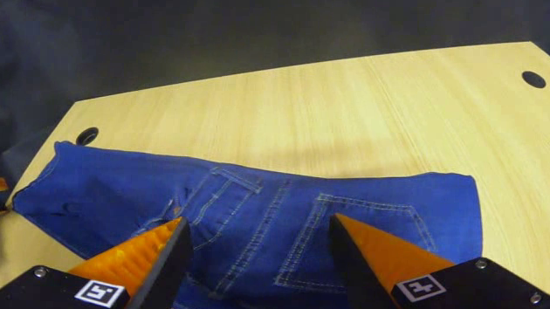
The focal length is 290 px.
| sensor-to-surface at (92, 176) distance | 0.397 metres |
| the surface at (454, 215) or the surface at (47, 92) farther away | the surface at (47, 92) |
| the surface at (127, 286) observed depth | 0.086 metres |
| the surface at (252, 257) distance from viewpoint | 0.252 metres |
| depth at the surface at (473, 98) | 0.376 metres |
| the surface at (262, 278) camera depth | 0.233 metres |
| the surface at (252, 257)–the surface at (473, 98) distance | 0.424 metres |
